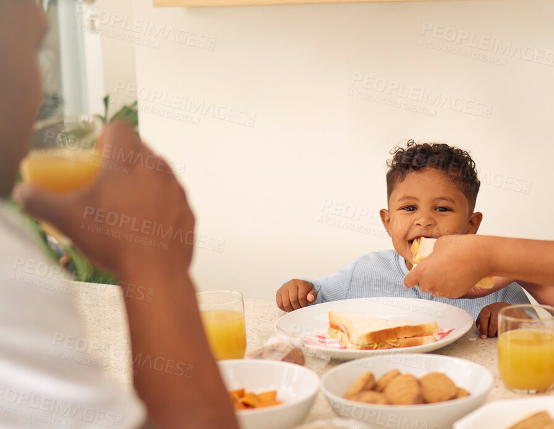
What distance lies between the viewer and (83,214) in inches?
29.3

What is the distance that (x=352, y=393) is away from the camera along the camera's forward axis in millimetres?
1175

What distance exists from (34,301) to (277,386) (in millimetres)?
763

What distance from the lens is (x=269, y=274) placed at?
10.4 feet

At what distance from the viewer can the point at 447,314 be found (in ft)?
5.62

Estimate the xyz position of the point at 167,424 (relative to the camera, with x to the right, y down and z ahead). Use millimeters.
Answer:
(-93, 180, 704)

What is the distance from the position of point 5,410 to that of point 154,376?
211 mm

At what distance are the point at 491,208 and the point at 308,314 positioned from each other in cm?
120

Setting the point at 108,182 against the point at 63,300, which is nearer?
the point at 63,300

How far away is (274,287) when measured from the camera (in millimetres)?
3187

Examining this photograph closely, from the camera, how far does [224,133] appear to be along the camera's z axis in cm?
319

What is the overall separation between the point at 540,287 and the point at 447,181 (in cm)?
39

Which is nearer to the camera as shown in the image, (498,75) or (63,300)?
(63,300)

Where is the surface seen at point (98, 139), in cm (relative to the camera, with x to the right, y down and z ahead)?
(-17, -7, 80)

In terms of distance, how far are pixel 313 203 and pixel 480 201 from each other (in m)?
0.63

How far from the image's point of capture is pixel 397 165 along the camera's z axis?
7.60 feet

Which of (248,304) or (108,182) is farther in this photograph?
(248,304)

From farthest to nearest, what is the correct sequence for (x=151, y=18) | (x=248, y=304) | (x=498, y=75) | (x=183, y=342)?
(x=151, y=18), (x=498, y=75), (x=248, y=304), (x=183, y=342)

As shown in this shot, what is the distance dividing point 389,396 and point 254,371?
0.24 m

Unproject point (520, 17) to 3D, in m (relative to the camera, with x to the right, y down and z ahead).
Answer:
(0.77, -0.63, 2.60)

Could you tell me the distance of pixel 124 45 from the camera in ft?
13.8

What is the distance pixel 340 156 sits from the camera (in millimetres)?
2986

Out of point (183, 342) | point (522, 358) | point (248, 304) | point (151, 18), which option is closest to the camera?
point (183, 342)
